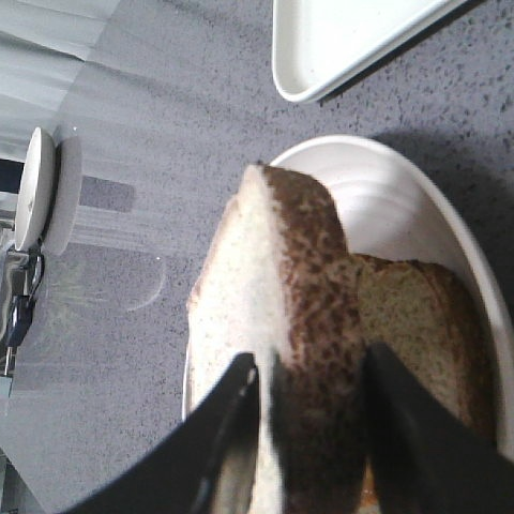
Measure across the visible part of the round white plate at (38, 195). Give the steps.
Actual span ≈ 19.8 cm
Edges: (25, 250), (46, 132)
Apparent span = sqrt((46 - 25)^2 + (250 - 132)^2) = 120 px
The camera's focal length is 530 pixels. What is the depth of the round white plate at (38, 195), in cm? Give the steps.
Depth = focal length * actual span / apparent span = 530 * 19.8 / 120 = 87.5 cm
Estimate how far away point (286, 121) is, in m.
0.282
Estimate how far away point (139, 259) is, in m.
0.445
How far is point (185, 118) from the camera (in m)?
0.409
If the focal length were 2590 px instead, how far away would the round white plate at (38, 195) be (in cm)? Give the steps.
Depth = focal length * actual span / apparent span = 2590 * 19.8 / 120 = 427.4 cm
